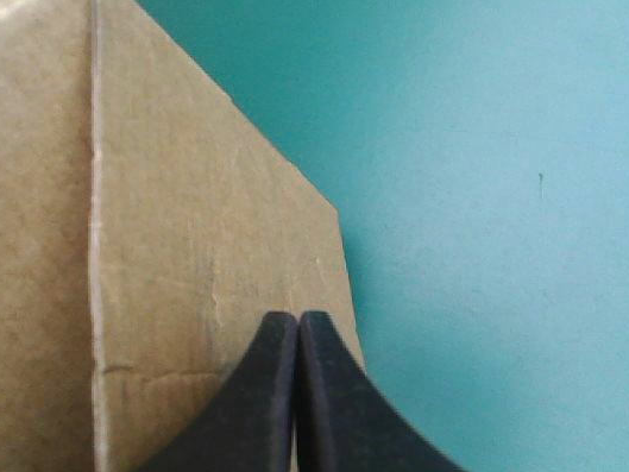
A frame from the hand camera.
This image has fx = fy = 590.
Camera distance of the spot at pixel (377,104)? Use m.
Approximately 0.329 m.
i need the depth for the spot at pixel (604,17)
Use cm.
Approximately 31.0 cm.
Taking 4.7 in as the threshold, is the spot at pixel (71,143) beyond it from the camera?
No.
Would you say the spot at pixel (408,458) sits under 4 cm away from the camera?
No.
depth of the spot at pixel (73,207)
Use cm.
Approximately 9.3 cm.
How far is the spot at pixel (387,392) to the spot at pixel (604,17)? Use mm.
Approximately 225 mm.
